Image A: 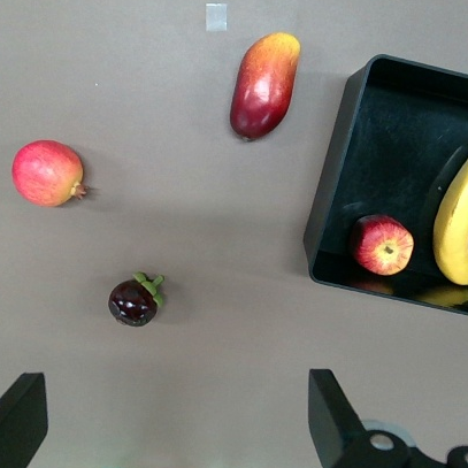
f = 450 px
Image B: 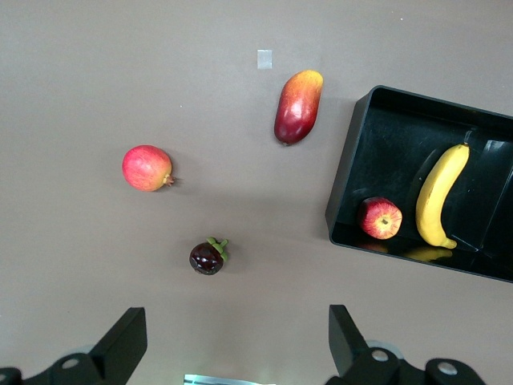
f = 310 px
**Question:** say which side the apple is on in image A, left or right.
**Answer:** Right.

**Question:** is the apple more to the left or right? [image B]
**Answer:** Right.

